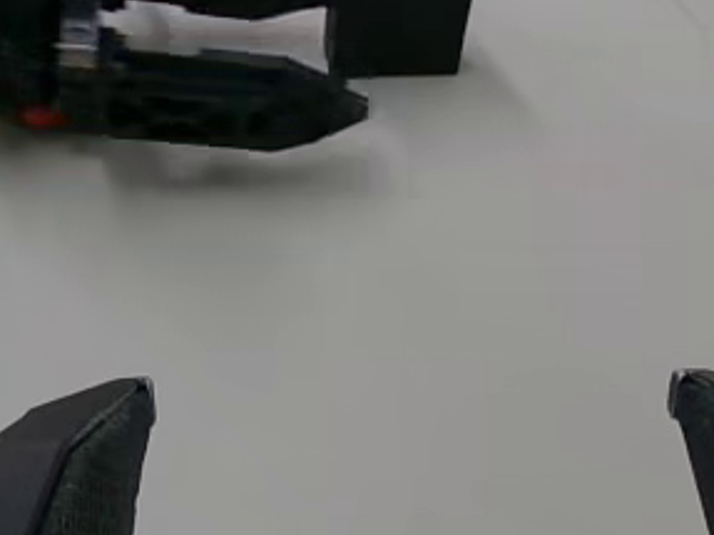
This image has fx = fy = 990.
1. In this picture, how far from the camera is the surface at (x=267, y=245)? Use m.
0.27 m
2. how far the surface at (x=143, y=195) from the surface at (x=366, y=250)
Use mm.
67 mm
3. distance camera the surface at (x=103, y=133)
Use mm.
270 mm
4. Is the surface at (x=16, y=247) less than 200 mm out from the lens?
no
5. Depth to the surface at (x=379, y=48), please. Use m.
0.32 m
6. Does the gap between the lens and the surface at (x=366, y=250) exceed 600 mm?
no
